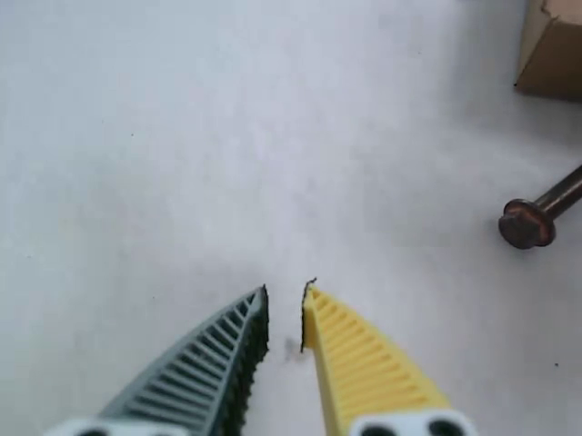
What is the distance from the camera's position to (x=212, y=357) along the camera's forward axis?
9.6cm

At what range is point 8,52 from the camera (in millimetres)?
233

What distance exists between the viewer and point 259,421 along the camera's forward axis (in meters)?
0.148

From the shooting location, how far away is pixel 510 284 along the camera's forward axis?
0.514 ft

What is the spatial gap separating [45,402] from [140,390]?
105 millimetres

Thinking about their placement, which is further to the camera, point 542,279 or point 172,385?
point 542,279

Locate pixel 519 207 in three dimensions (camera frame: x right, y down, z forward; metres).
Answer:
(0.079, -0.004, 0.143)

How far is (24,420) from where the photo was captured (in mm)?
157

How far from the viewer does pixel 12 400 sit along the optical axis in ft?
0.525

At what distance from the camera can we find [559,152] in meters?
0.175

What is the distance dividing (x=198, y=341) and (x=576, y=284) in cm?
14.3

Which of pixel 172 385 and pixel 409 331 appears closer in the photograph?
pixel 172 385

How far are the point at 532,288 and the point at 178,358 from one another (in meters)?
0.133

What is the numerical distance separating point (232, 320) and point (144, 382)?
0.103ft

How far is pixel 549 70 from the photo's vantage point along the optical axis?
0.558 ft

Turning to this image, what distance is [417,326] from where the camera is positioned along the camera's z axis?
0.154 meters

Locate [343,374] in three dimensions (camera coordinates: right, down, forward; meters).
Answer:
(0.013, 0.038, 0.101)

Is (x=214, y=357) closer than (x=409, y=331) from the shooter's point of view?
Yes

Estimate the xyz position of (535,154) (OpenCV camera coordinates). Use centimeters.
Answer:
(10.4, -2.7, 17.5)

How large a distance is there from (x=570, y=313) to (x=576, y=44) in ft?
0.333

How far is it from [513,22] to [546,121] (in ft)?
0.192
